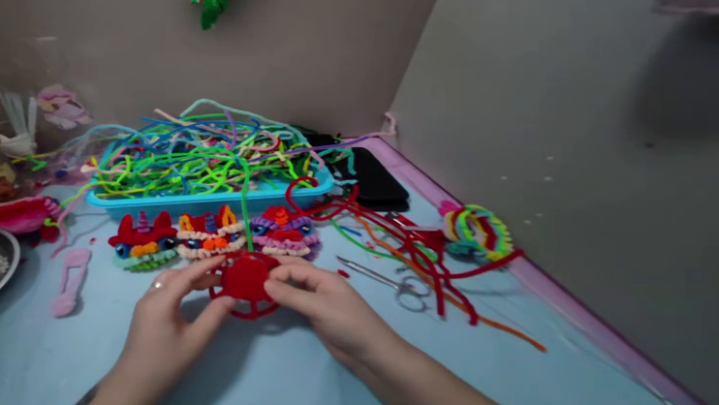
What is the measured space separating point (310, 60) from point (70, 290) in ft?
2.016

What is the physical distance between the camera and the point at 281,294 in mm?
300

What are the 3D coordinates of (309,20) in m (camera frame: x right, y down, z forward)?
(-0.067, -0.433, 0.504)

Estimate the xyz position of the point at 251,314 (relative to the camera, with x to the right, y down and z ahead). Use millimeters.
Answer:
(-100, 143, 309)

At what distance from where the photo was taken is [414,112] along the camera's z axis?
0.602 m

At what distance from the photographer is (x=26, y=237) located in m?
0.317

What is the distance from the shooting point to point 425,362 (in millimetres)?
317

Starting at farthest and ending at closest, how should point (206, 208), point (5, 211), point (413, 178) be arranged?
point (413, 178) → point (206, 208) → point (5, 211)

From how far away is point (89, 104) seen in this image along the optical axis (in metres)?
0.343

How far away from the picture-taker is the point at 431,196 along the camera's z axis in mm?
605

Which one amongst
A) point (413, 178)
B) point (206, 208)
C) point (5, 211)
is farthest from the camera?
point (413, 178)

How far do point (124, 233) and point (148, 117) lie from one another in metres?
0.260

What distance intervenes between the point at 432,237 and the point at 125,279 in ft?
1.393

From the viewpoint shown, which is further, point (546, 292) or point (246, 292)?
point (546, 292)

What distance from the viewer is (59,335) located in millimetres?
265

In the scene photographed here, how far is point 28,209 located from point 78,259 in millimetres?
113

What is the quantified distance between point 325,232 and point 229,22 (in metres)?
0.491

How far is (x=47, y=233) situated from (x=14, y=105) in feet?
1.015

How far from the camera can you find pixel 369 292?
43.3 cm

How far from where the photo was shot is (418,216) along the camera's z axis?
1.829 feet

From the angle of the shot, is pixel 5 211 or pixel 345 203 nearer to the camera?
pixel 5 211

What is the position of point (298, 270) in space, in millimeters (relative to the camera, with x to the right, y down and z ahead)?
(-59, 90, 329)
